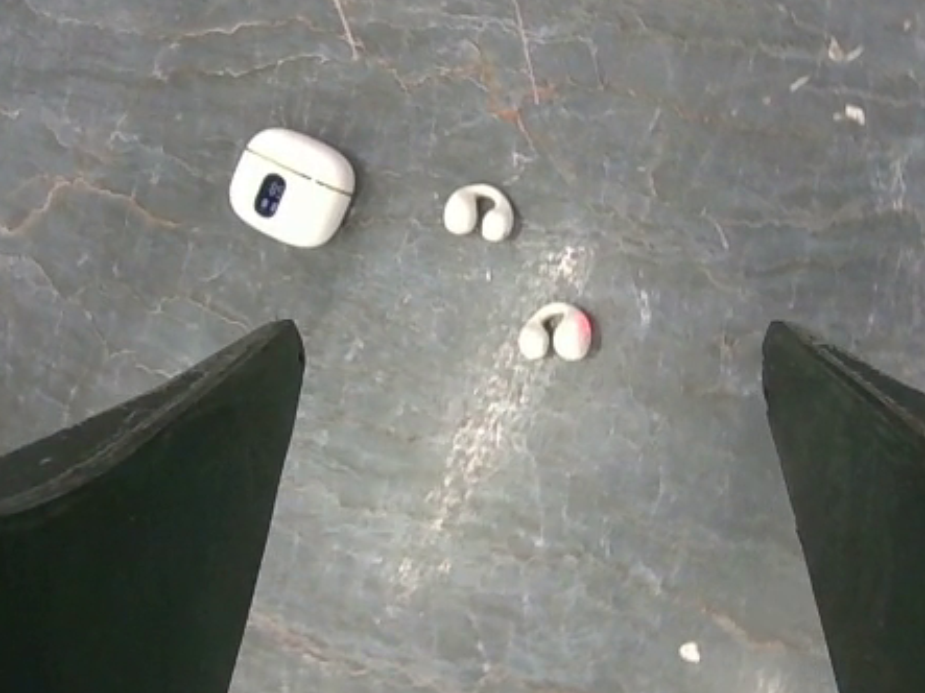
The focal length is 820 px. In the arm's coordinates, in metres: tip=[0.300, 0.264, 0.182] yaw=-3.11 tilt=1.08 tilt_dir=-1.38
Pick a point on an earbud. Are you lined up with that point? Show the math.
Earbud: pixel (464, 205)
Spot straight below the gripper: (664, 363)
Offset right in the picture ≈ -0.075 m
Offset up in the picture ≈ 0.062 m
Picture right, in the arm's axes = (cos(yaw), sin(yaw)) = (cos(-3.11), sin(-3.11)) = (-1.000, -0.032)
Picture up, in the arm's axes = (-sin(yaw), cos(yaw)) = (0.032, -1.000)
Move = offset right · picture right + offset up · picture up = -0.075 · (-1.000, -0.032) + 0.062 · (0.032, -1.000) = (0.077, -0.060) m
Target = tip + move = (0.300, 0.264) + (0.077, -0.060) = (0.377, 0.204) m
Distance to move = √(0.077² + (-0.060)²) = 0.098 m
Lined up (within 0.02 m)? 0.098 ≥ 0.02, so no
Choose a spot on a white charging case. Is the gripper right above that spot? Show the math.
White charging case: pixel (291, 186)
Spot straight below the gripper: (664, 363)
Offset right in the picture ≈ -0.147 m
Offset up in the picture ≈ 0.074 m
Picture right, in the arm's axes = (cos(yaw), sin(yaw)) = (cos(-3.11), sin(-3.11)) = (-1.000, -0.032)
Picture up, in the arm's axes = (-sin(yaw), cos(yaw)) = (0.032, -1.000)
Move = offset right · picture right + offset up · picture up = -0.147 · (-1.000, -0.032) + 0.074 · (0.032, -1.000) = (0.149, -0.069) m
Target = tip + move = (0.300, 0.264) + (0.149, -0.069) = (0.449, 0.195) m
Distance to move = √(0.149² + (-0.069)²) = 0.164 m
Lined up (within 0.02 m)? 0.164 ≥ 0.02, so no
